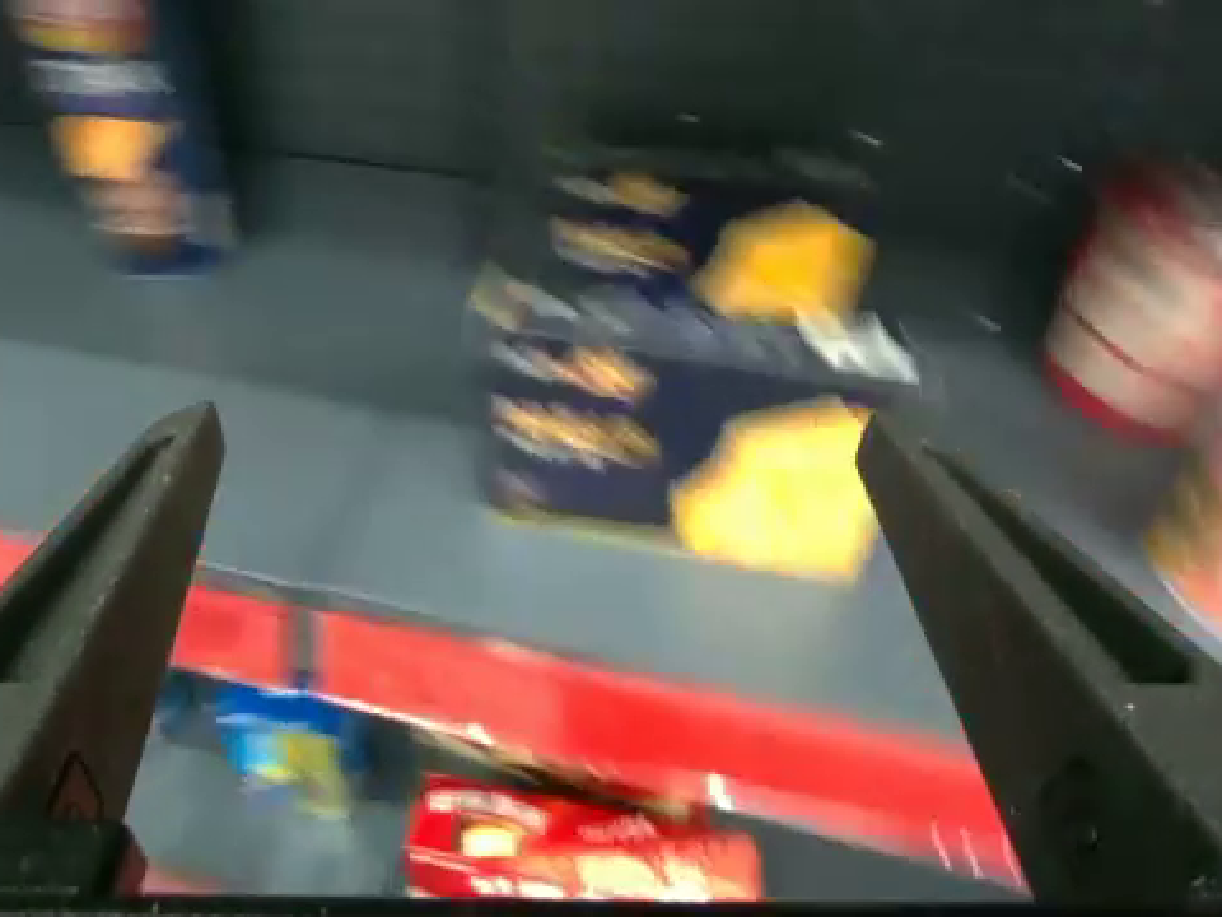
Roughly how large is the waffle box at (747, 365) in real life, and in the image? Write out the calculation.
True size ≈ 16.8 cm
Opposite edges: (484, 353), (916, 374)
Size in the image = √((916 − 484)² + (374 − 353)²) = 433 px
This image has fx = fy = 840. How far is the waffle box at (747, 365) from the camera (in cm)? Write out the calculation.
Depth = focal length × true size / size in the image = 840 × 16.8 / 433 = 32.6 cm
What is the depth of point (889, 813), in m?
0.319
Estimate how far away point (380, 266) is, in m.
0.554
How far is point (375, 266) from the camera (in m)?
0.554
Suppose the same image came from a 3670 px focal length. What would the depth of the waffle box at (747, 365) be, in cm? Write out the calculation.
Depth = focal length × true size / size in the image = 3670 × 16.8 / 433 = 142.4 cm
